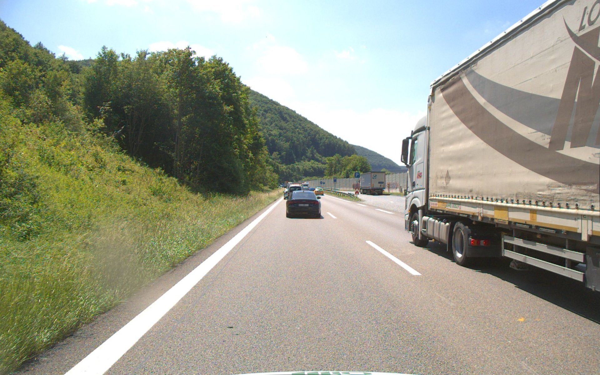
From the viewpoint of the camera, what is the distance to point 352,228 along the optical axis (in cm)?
2012

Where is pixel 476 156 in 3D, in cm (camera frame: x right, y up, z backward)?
(329, 52, -968)

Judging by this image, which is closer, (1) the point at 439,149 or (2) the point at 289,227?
(1) the point at 439,149

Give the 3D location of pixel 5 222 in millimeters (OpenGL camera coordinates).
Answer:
(-6608, -804, -11126)

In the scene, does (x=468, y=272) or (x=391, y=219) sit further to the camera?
(x=391, y=219)

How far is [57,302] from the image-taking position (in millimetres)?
5361

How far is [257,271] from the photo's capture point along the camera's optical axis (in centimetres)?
946

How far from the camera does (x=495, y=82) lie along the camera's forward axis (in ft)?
29.0

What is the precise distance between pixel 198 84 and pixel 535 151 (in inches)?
1625

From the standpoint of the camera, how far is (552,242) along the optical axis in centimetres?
814

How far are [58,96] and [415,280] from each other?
3736 centimetres

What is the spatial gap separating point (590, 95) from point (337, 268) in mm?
5371

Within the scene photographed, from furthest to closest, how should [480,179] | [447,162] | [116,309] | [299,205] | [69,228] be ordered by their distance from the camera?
[299,205] > [69,228] > [447,162] > [480,179] > [116,309]

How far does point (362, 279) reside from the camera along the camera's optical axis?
863 centimetres

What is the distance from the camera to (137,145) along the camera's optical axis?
1943 inches

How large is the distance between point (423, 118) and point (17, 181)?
1096cm

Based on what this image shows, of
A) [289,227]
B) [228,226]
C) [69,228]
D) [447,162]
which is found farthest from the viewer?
[289,227]

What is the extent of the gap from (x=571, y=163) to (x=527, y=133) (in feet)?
4.13

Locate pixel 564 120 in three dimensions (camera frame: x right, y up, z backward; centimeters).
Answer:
(342, 81, -666)

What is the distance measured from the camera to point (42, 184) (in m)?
15.0

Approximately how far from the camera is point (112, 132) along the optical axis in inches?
1880

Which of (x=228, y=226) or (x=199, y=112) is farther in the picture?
(x=199, y=112)

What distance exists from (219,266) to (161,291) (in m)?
2.55
